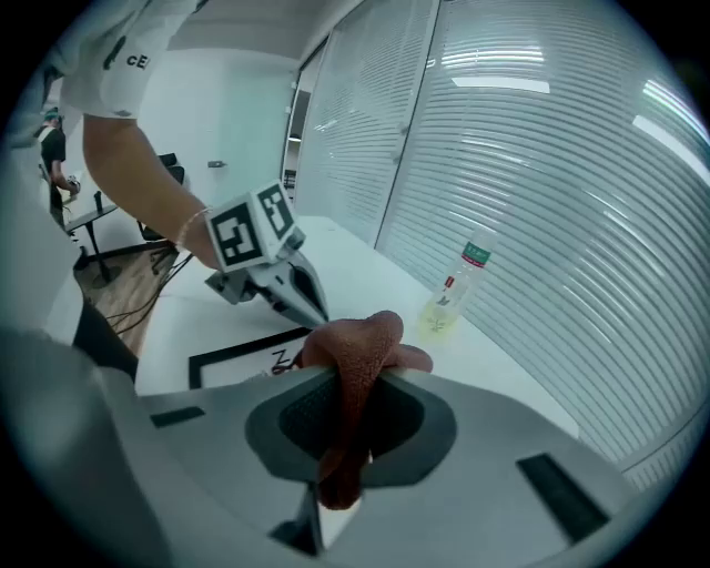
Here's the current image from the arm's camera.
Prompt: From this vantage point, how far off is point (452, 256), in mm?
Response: 414 mm

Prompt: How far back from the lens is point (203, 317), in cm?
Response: 21.3 cm

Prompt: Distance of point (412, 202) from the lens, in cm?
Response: 48.4 cm

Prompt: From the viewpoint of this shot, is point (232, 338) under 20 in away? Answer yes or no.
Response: yes

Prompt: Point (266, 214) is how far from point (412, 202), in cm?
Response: 47.0 cm

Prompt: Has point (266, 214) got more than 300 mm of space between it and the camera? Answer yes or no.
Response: no

